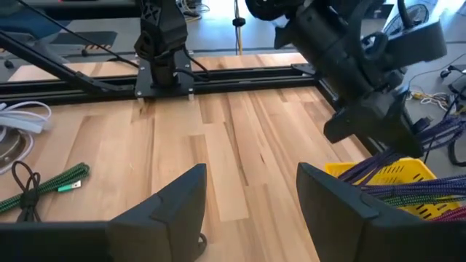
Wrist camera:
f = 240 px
Prompt: Estimate the straight-line distance from the gripper tips to the yellow basket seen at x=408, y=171.
Response: 35.6 cm

